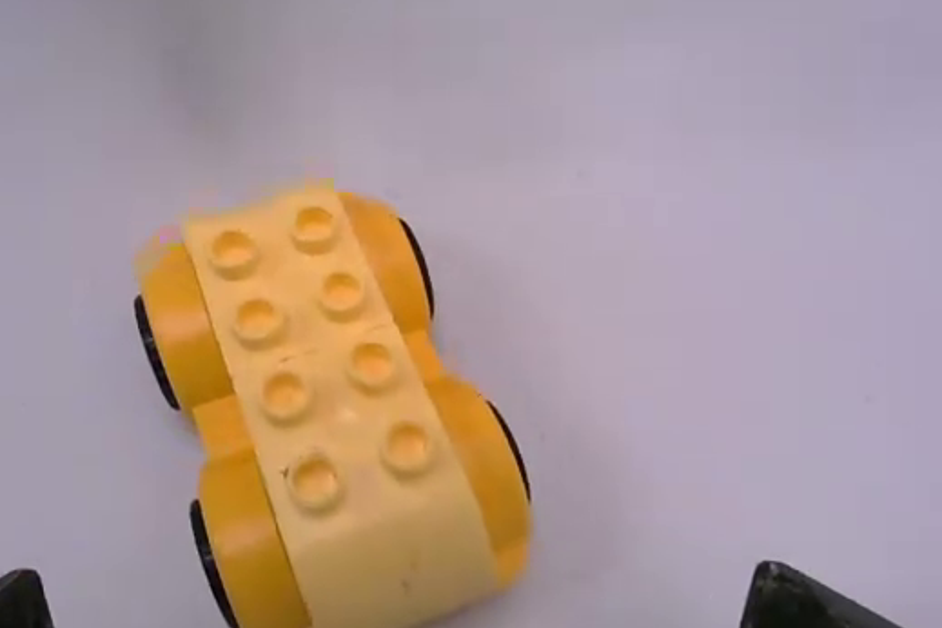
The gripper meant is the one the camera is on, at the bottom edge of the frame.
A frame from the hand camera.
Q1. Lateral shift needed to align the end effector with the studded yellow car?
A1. 1.1 cm to the left to line up with the studded yellow car.

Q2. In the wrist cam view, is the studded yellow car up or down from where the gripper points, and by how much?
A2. About 0.7 cm up.

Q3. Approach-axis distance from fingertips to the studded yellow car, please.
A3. The studded yellow car: 3.3 cm.

